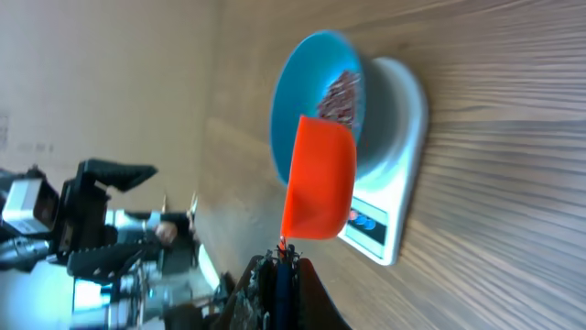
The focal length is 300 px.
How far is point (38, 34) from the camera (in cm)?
74.7
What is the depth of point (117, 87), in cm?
86.5
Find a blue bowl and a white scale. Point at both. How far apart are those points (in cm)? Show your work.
Blue bowl: pixel (324, 55), depth: about 33.6 cm
White scale: pixel (396, 127), depth: about 28.3 cm
Offset across the image: about 10.8 cm
Depth offset = 33.6 - 28.3 = 5.3 cm
Distance = sqrt(offset across the image^2 + depth offset^2) = sqrt(10.8^2 + 5.3^2) = 12.0 cm
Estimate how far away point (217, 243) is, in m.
0.85
